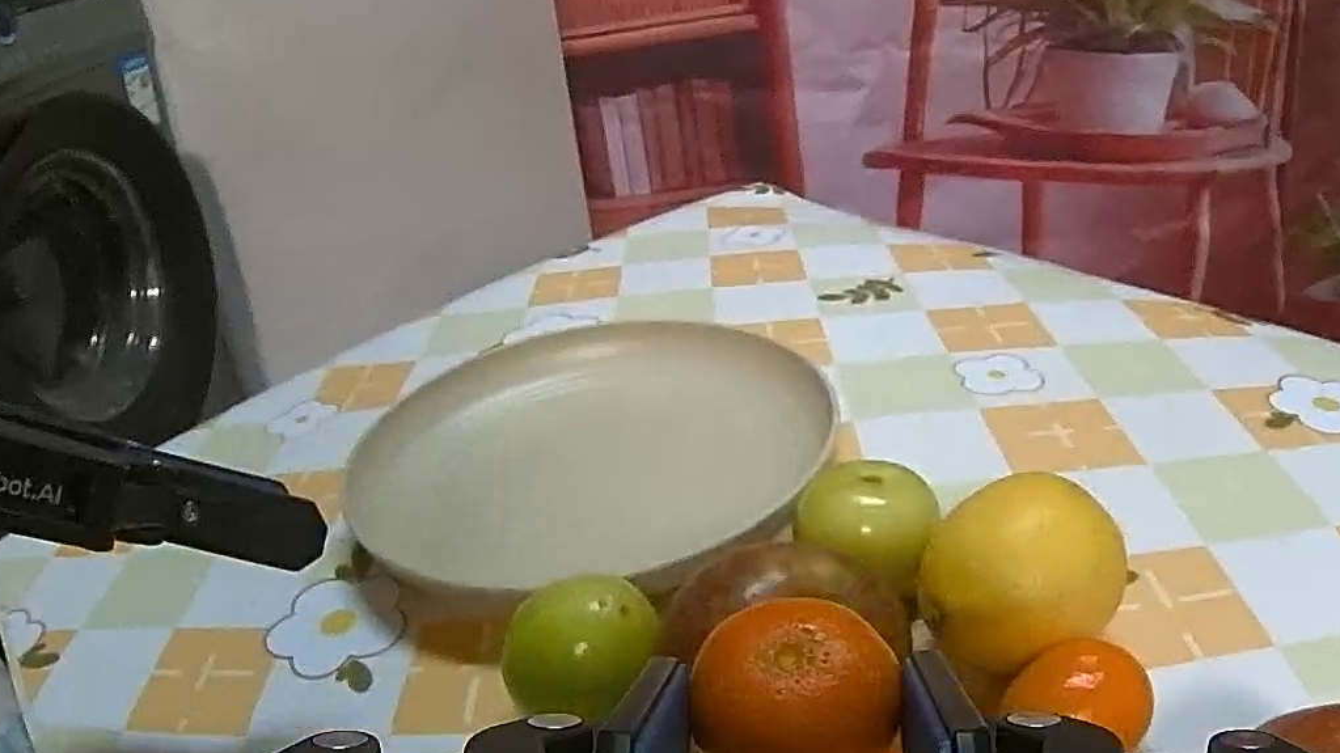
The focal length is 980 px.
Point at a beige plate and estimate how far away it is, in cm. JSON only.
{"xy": [639, 451], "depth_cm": 39.8}
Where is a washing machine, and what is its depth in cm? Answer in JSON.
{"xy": [21, 244], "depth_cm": 91.7}
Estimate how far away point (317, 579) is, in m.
0.346
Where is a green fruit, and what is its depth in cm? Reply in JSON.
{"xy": [580, 641], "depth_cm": 25.2}
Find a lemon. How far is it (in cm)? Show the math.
Location: (1024, 570)
Endpoints: (982, 489), (1052, 643)
Apparent size = √((1052 − 982)² + (643 − 489)²) = 169 px
Actual size ≈ 4.8 cm
Distance = focal length × actual size / apparent size = 980 × 4.8 / 169 = 27.8 cm
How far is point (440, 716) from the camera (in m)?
0.282
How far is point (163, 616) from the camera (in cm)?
32.8
